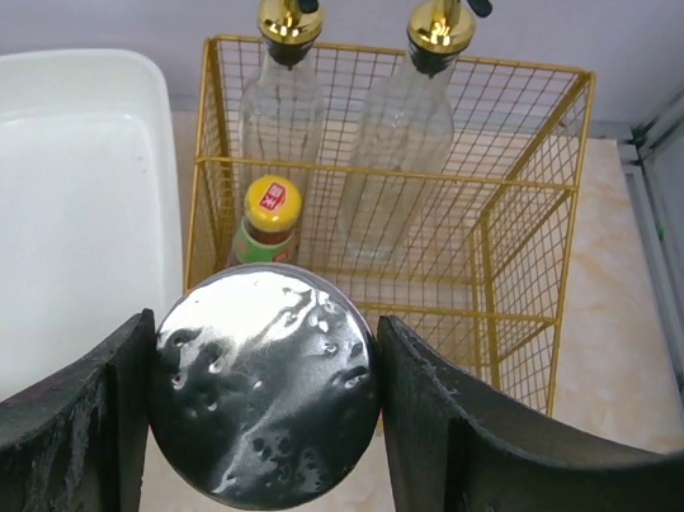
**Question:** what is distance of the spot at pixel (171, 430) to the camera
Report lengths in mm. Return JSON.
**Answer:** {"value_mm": 121}

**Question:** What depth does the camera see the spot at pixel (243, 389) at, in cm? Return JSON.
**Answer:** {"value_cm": 12.3}

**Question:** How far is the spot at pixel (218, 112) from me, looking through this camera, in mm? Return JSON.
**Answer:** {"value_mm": 423}

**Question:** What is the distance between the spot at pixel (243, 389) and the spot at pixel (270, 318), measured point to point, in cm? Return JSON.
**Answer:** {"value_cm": 1.7}

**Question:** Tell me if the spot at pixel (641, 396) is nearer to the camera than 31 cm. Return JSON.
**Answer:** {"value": false}

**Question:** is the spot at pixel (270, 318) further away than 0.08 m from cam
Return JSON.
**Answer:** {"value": true}

